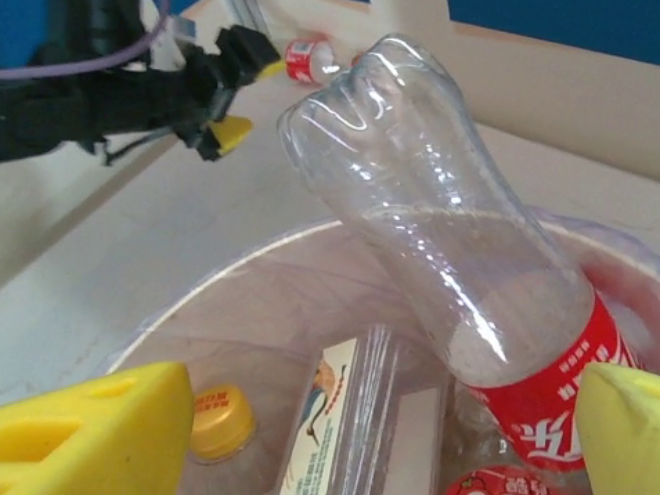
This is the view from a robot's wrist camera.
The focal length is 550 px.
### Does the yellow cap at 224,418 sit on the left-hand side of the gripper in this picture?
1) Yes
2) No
1

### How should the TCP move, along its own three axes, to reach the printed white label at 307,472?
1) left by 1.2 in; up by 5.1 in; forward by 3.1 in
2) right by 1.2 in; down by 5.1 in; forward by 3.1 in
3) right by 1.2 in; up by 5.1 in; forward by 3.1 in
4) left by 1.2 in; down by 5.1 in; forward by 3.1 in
4

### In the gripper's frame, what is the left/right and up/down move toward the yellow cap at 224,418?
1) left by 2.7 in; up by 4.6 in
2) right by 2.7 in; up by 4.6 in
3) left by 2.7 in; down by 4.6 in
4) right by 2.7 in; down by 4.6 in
3

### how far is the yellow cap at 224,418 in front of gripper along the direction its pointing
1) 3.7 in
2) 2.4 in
1

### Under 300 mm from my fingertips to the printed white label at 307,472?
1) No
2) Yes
2

